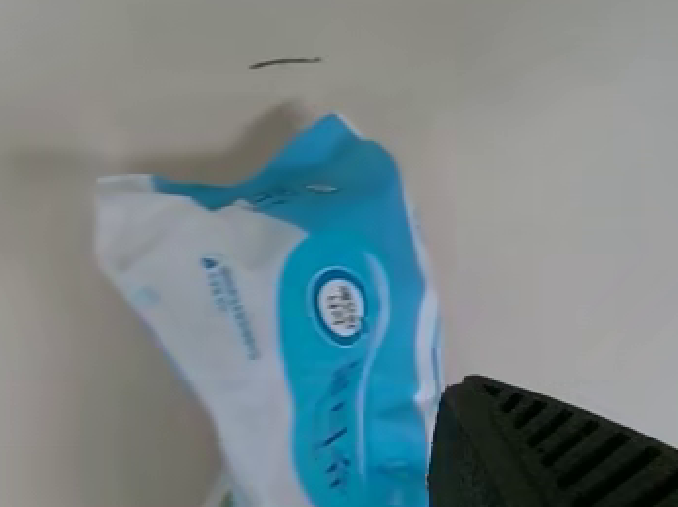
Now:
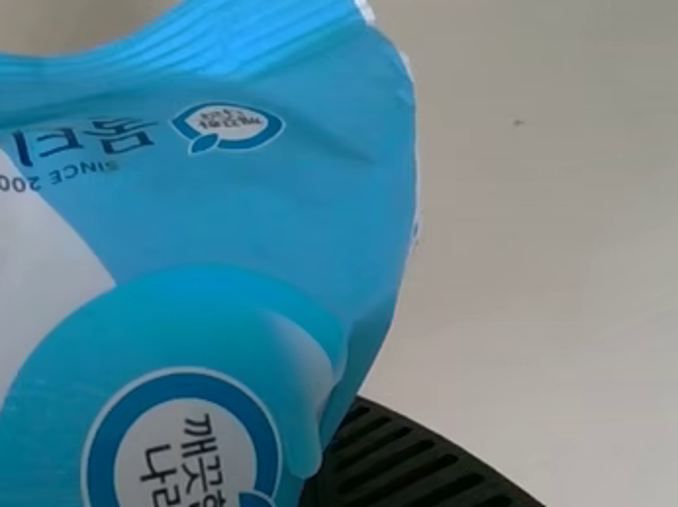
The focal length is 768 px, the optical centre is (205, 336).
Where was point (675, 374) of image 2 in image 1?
out of view
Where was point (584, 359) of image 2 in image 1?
[620, 111]
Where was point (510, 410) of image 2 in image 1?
[581, 158]
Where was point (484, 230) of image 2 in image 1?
[528, 48]
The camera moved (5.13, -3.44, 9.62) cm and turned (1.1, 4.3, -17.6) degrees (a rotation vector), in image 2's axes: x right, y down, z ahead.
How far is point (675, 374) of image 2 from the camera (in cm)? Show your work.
Match in image 1: out of view, so can't triangulate
Estimated depth ≈ 18.6 cm
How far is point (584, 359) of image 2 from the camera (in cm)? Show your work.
Match in image 1: (620, 111)
Lens distortion: small
Corrected for the turn = (620, 111) rotated by (-1.1, -4.3, 17.6) degrees = (591, 256)
Disparity in y = 256 - 359 = -103 px
Pixels from centre = 256 - 336 = -80 px
Depth = (focal length · move down - pixels from centre · move ahead) / disparity = (768 · (-3.44) - (-80) · 9.62) / (-103) = (-2641.92 - (-769.6)) / (-103) = -1872.32 / (-103) = 18.2 cm
